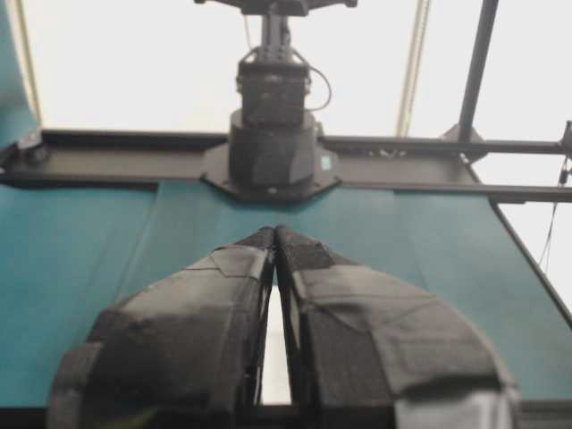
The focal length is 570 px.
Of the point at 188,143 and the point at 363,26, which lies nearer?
the point at 188,143

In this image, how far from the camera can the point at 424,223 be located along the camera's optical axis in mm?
713

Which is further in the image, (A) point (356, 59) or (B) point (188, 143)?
(A) point (356, 59)

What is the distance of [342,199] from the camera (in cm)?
75.8

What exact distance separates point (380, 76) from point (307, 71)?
0.64 meters

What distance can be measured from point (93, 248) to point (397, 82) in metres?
0.90

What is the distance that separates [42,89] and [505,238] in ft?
3.67

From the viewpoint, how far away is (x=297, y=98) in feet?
2.42

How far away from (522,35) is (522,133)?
0.23 m

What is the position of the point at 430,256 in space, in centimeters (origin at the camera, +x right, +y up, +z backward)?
(17.8, -5.2, -65.4)

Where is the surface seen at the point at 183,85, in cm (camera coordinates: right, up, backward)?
(-21.5, 29.5, -133.3)

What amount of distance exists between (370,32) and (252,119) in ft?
2.08

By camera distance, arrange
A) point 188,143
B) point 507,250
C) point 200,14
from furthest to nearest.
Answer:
point 200,14
point 188,143
point 507,250

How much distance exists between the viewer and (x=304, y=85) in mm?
730

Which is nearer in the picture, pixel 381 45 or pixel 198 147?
pixel 198 147

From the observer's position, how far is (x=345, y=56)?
1295 mm

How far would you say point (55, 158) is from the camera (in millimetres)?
841

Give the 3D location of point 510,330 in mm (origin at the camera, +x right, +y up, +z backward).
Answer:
(229, -116, -552)

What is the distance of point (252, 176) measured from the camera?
0.75 meters

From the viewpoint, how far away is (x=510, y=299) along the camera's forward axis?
0.59 m

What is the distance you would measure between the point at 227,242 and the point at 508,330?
1.020 feet

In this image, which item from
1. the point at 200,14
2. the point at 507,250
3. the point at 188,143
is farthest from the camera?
the point at 200,14

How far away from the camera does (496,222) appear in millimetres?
723
